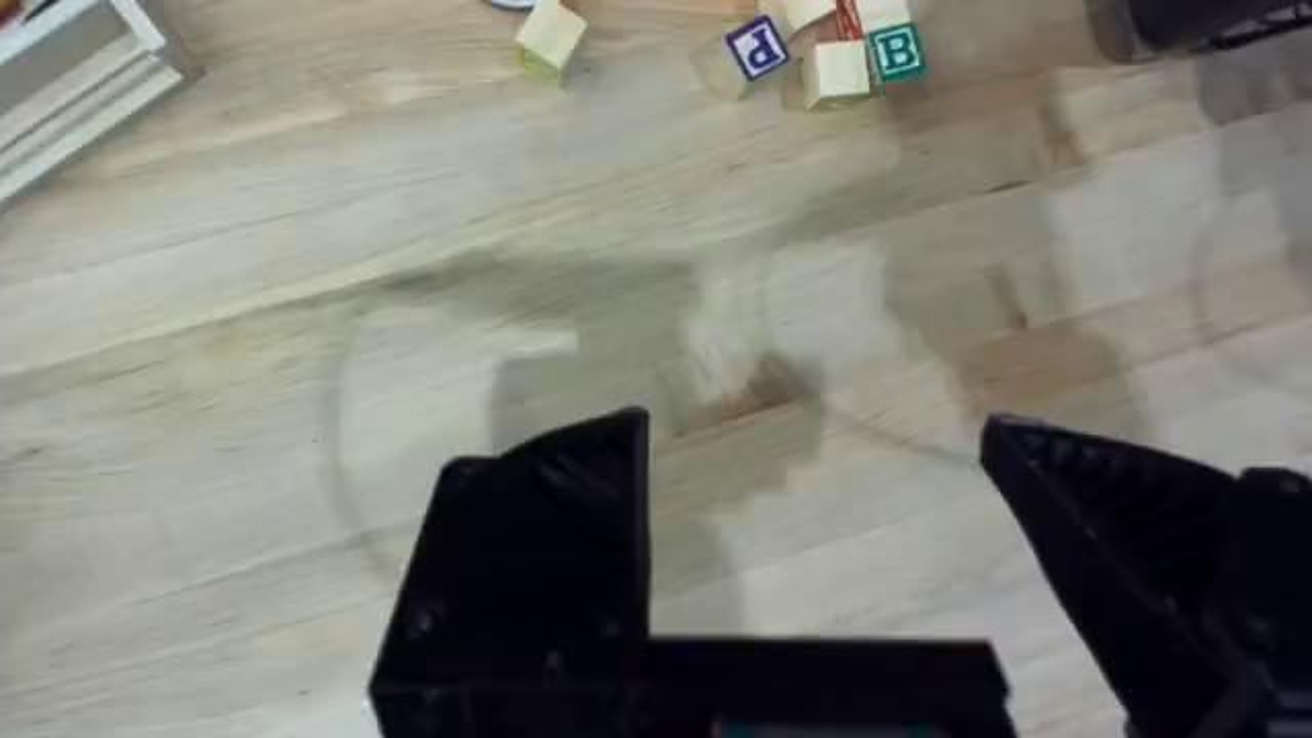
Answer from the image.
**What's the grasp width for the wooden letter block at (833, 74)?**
3.7 cm

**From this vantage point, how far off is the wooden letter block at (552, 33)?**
40.8 cm

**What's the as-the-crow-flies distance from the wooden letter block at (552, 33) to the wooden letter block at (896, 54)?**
19.8 cm

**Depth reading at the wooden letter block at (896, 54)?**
43.2 cm

